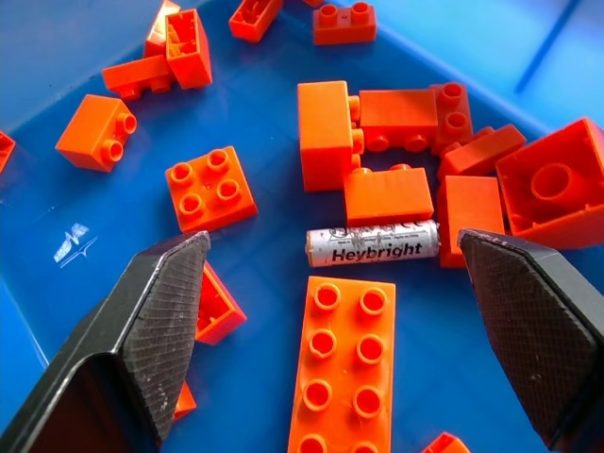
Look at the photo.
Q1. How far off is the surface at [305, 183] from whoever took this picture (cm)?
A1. about 15.7 centimeters

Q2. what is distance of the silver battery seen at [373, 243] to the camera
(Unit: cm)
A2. about 13.8 centimeters

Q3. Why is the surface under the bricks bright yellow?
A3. The surface under the bricks is actually blue, not yellow.

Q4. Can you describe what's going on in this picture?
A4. Orange-red toy building bricks are scattered across a smooth blue surface, with a silver-white battery lying among them. Two dark, textured gripper fingers reach in from the left and right sides.

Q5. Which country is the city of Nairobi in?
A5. Kenya

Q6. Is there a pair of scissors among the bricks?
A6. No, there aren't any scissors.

